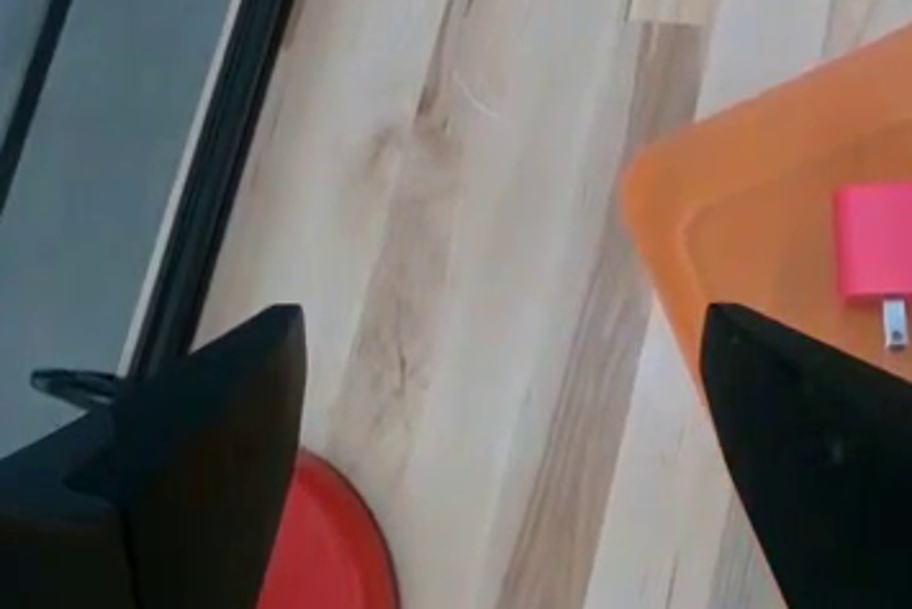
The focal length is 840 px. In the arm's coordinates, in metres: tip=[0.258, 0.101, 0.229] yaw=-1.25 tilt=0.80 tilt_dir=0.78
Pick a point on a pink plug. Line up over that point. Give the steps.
Pink plug: pixel (887, 224)
Spot straight below the gripper: (728, 446)
Gap right in the picture ≈ 0.064 m
Gap up in the picture ≈ 0.067 m
Picture right, in the arm's axes = (cos(yaw), sin(yaw)) = (cos(-1.25), sin(-1.25)) = (0.315, -0.949)
Picture up, in the arm's axes = (-sin(yaw), cos(yaw)) = (0.949, 0.315)
Move = gap right × picture right + gap up × picture up = 0.064 × (0.315, -0.949) + 0.067 × (0.949, 0.315) = (0.084, -0.040) m
Target = tip + move = (0.258, 0.101) + (0.084, -0.040) = (0.342, 0.061) m
Distance to move = √(0.084² + (-0.040)²) = 0.093 m
Lined up before the move (within 0.02 m)? 0.093 ≥ 0.02, so no
